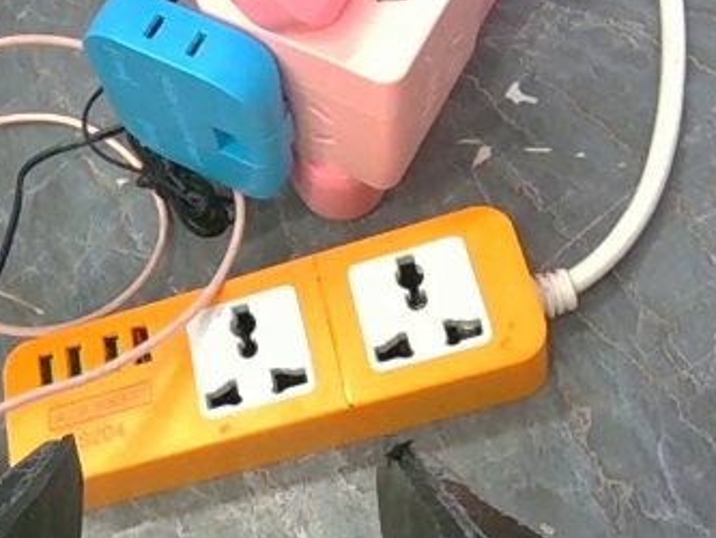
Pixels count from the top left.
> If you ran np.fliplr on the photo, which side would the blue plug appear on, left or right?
right
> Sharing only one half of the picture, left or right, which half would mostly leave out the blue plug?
right
